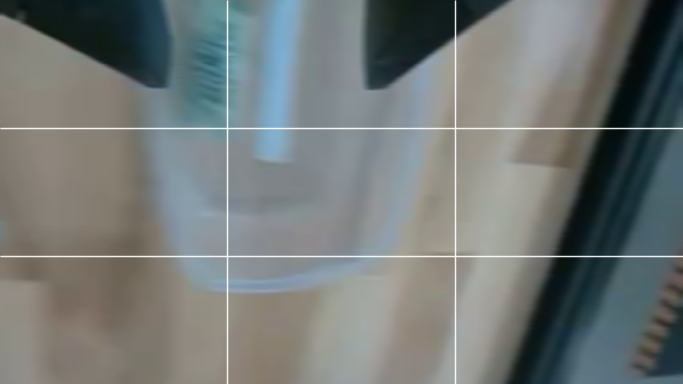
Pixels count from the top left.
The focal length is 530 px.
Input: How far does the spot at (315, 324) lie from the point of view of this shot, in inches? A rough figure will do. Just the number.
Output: 11
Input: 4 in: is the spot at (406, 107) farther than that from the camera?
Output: Yep
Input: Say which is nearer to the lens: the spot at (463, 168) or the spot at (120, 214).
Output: spot at (120, 214)
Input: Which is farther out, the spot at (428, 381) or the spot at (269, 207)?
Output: spot at (428, 381)
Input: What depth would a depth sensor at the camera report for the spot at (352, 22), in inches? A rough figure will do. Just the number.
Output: 9
